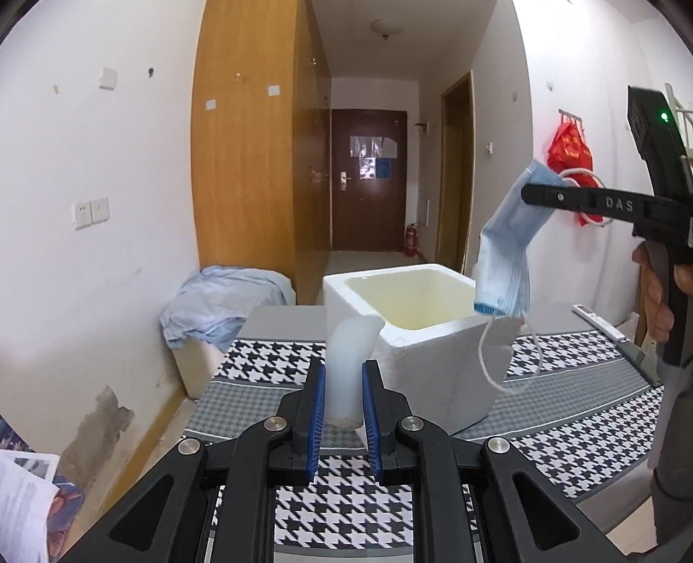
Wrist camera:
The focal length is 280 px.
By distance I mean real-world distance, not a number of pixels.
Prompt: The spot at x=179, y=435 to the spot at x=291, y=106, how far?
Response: The Euclidean distance from the spot at x=179, y=435 to the spot at x=291, y=106 measures 67.3 in.

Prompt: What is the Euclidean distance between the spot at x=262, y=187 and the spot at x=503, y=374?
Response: Going straight from the spot at x=262, y=187 to the spot at x=503, y=374 covers 55.2 in.

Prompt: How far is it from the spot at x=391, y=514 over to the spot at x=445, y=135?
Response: The 3D distance between the spot at x=391, y=514 and the spot at x=445, y=135 comes to 119.6 in.

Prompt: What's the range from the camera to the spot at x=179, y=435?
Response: The image puts the spot at x=179, y=435 at a depth of 40.2 in.

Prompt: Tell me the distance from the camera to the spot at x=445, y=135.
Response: Seen from the camera, the spot at x=445, y=135 lies at a depth of 98.8 in.

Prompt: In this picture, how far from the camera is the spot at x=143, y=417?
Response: Along the camera's viewing axis, the spot at x=143, y=417 is 35.5 in out.

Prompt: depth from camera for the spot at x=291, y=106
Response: From where the picture was taken, the spot at x=291, y=106 is about 48.6 in away.

